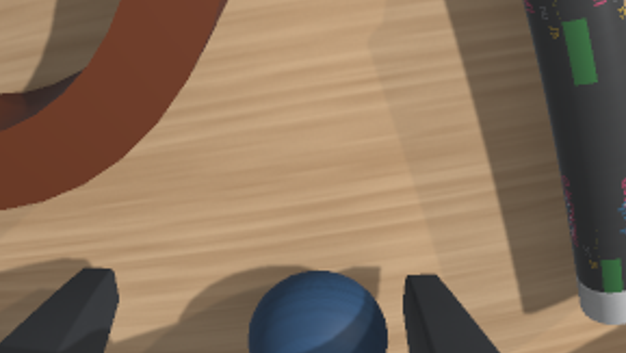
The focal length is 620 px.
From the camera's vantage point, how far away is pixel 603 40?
97 millimetres

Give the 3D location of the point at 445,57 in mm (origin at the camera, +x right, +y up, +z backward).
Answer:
(26, 23, -117)

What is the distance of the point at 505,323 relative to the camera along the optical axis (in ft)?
0.489

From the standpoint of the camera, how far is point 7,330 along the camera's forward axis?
0.485 feet

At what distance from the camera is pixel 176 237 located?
13.5 cm

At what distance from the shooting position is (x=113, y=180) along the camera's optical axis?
12.8cm

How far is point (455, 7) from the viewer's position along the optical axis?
11.3cm

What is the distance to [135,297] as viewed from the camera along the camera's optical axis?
142 mm

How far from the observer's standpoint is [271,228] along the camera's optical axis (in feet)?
0.440

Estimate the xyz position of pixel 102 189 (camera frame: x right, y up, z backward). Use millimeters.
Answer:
(-45, -3, -129)
